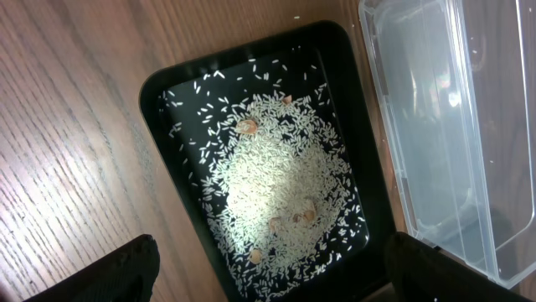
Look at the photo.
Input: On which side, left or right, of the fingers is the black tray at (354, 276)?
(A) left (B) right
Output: (B)
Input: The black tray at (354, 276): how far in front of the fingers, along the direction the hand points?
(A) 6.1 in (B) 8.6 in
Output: (A)
